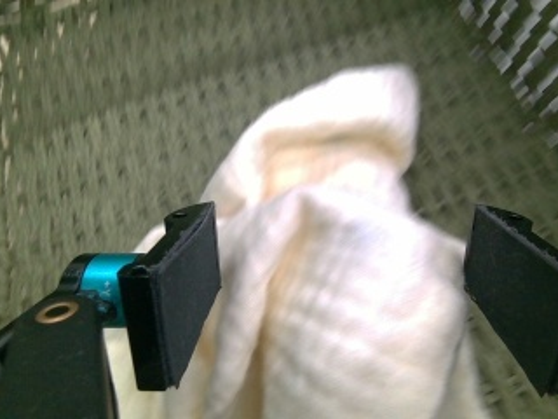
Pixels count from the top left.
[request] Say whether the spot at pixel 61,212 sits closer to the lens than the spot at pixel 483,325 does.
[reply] No.
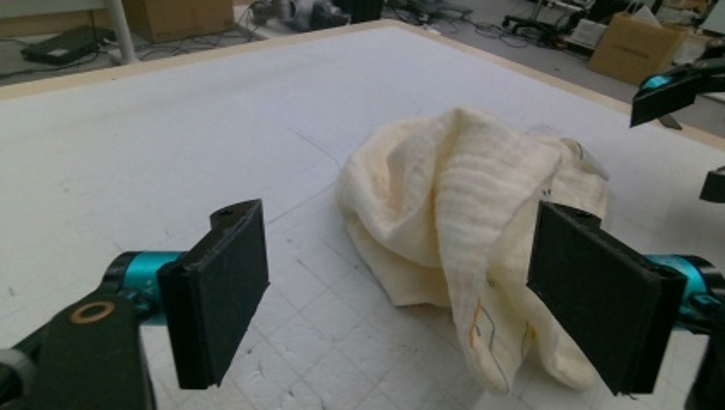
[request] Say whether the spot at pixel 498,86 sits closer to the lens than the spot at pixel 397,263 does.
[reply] No.
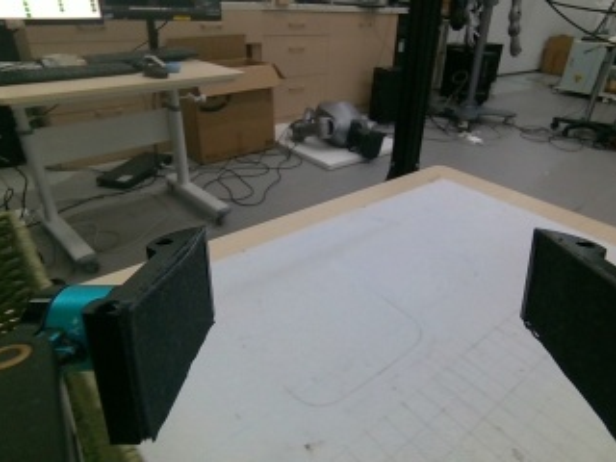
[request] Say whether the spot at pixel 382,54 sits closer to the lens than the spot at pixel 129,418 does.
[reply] No.
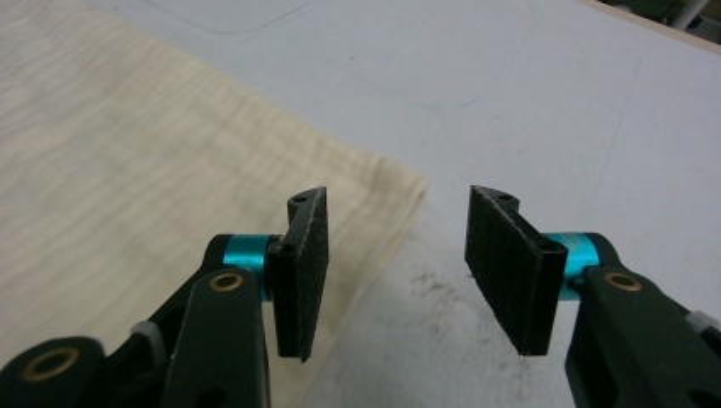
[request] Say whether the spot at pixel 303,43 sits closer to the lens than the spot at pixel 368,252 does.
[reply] No.
